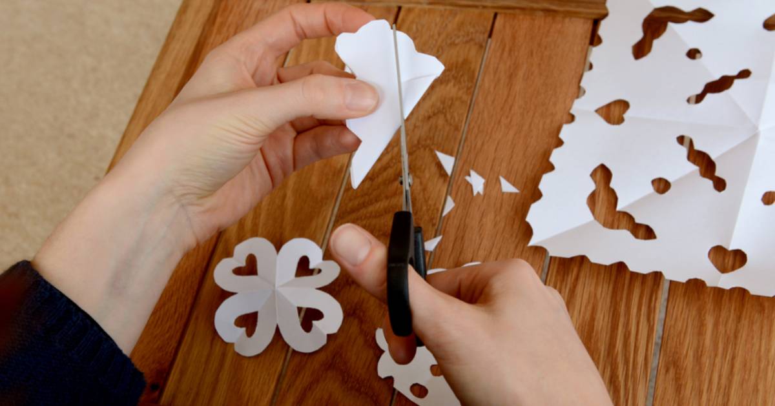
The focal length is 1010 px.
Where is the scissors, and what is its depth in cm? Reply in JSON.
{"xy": [403, 240], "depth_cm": 47.1}
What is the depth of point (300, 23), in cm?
60.0
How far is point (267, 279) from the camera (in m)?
0.609
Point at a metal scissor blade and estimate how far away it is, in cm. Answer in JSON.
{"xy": [403, 148], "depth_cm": 52.0}
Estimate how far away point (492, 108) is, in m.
0.648
